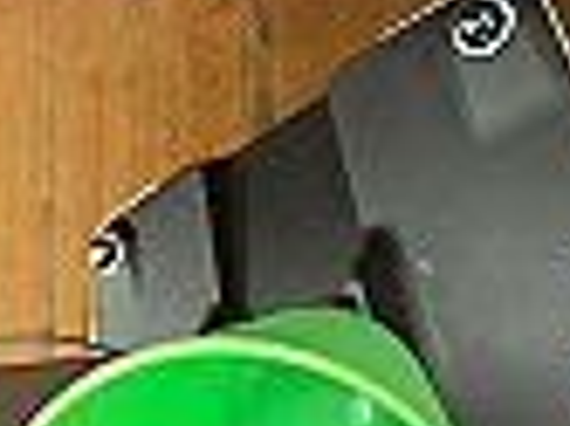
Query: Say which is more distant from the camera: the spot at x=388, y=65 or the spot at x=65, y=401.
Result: That would be the spot at x=388, y=65.
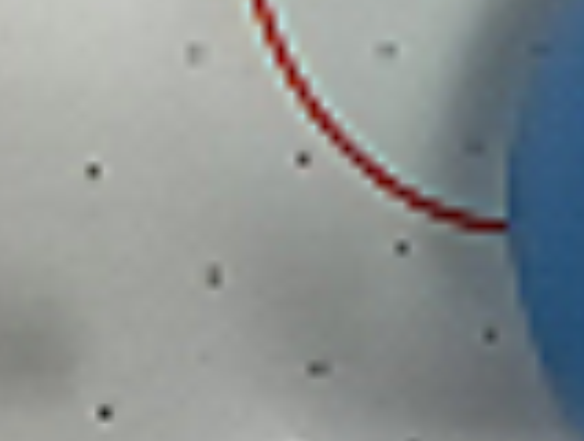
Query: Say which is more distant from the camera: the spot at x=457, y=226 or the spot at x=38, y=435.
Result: That would be the spot at x=457, y=226.
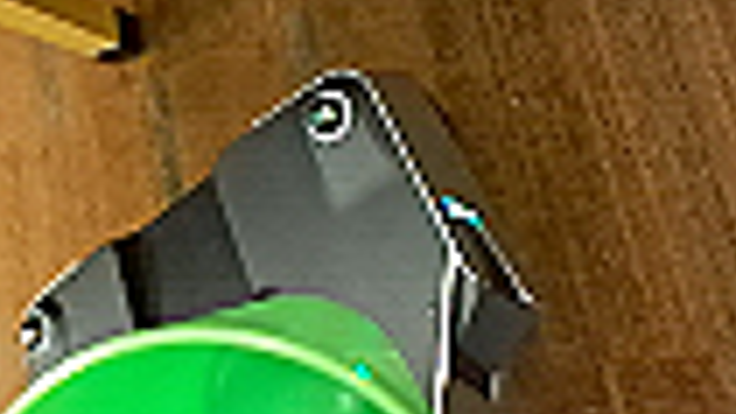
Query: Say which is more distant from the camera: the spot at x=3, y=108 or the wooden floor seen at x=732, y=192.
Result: That would be the spot at x=3, y=108.
